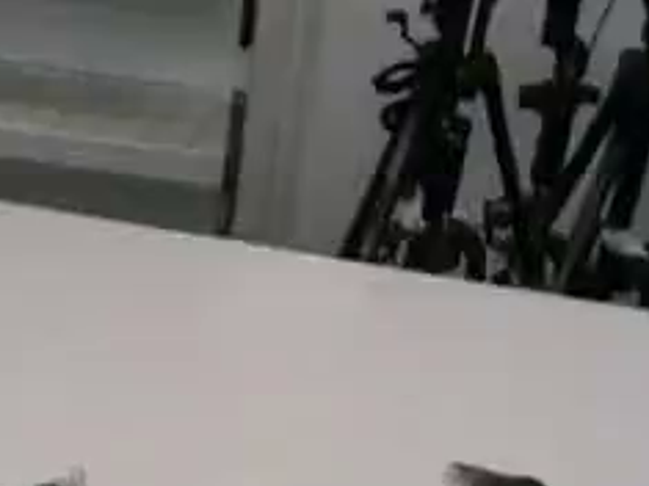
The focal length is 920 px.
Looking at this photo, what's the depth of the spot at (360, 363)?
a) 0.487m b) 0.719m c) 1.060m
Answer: a
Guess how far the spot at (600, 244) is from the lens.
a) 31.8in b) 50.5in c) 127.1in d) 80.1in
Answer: b
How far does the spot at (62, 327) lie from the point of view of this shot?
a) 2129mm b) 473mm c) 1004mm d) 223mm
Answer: b
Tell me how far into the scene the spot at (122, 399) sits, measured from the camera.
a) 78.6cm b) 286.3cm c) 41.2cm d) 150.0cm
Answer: c
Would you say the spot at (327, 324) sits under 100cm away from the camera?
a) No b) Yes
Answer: b
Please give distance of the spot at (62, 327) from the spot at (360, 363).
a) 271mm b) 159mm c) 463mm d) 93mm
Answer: b
